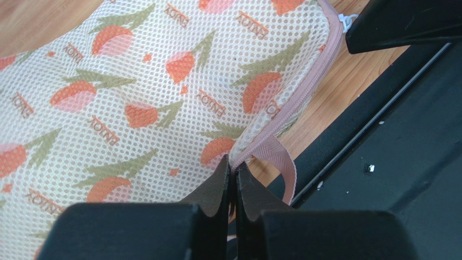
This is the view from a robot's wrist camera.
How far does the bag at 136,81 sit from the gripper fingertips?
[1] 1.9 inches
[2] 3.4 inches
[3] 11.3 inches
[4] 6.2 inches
2
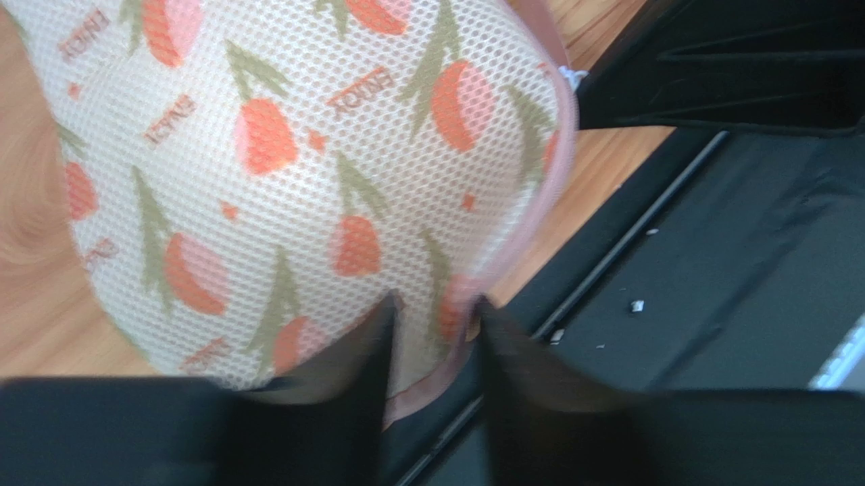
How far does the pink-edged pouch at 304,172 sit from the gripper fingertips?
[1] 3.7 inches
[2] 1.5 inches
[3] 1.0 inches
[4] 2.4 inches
4
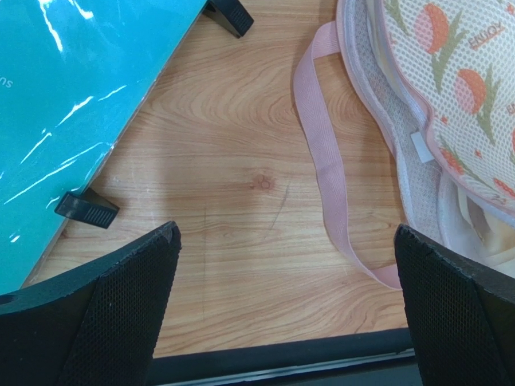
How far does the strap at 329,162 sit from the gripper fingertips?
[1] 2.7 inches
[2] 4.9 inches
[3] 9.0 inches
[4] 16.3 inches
2
